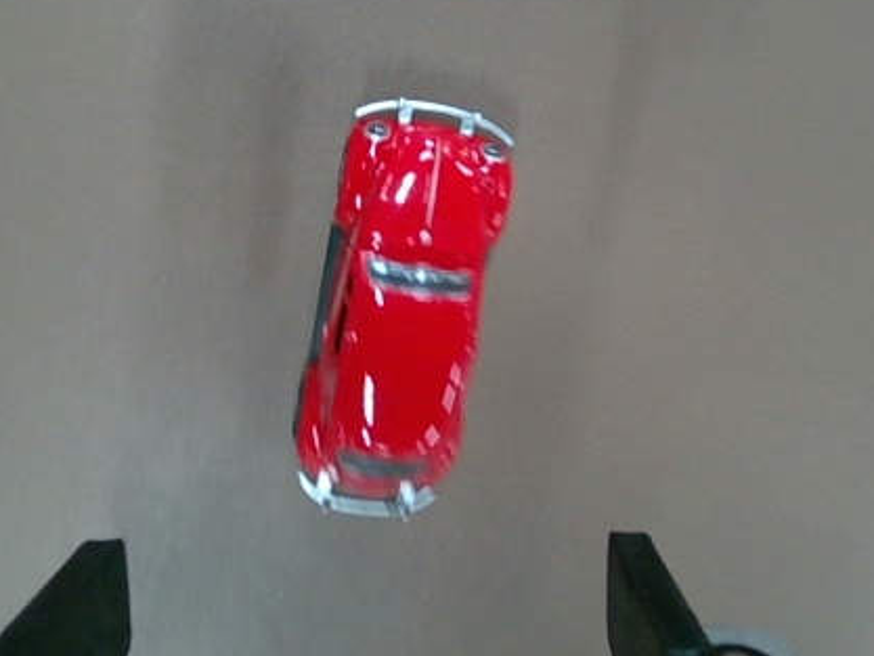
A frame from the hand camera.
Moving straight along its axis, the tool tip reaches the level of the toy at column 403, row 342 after 0.04 m.
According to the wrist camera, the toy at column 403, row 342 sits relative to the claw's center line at 0.04 m up.
